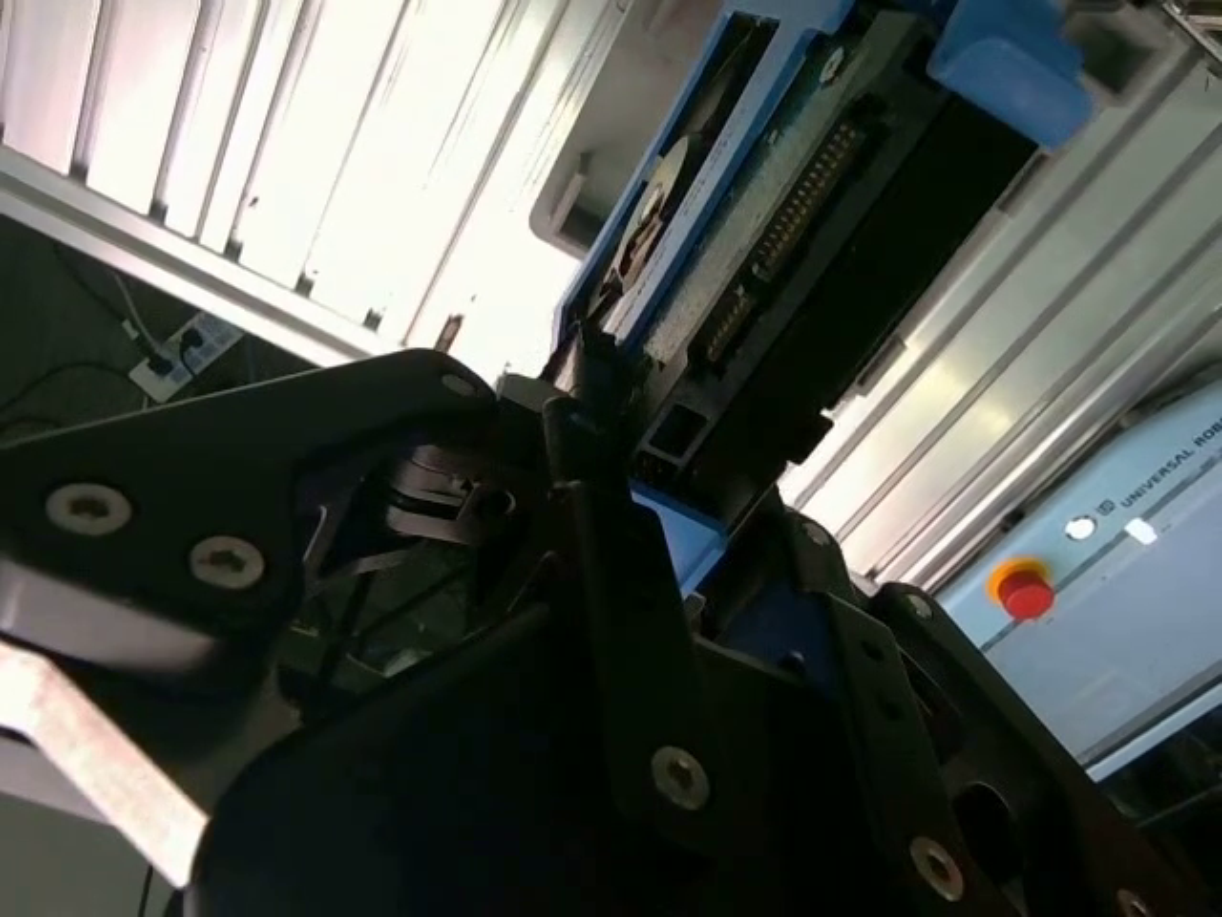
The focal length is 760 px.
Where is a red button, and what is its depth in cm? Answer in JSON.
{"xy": [1024, 593], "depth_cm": 44.9}
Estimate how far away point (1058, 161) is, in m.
0.371
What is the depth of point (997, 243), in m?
0.394
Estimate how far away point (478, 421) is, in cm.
10.8
